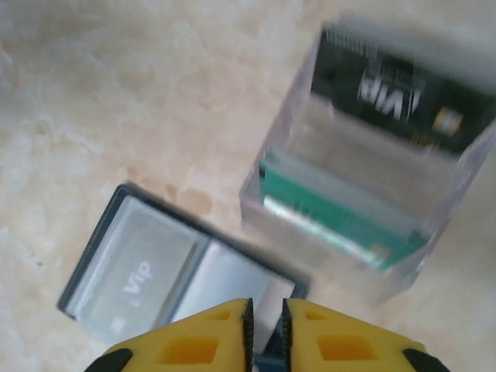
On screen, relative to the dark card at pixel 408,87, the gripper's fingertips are lower.
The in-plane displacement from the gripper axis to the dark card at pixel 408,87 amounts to 2.7 in right and 1.9 in up.
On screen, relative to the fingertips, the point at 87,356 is lower.
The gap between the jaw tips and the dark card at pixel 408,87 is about 5.1 in.
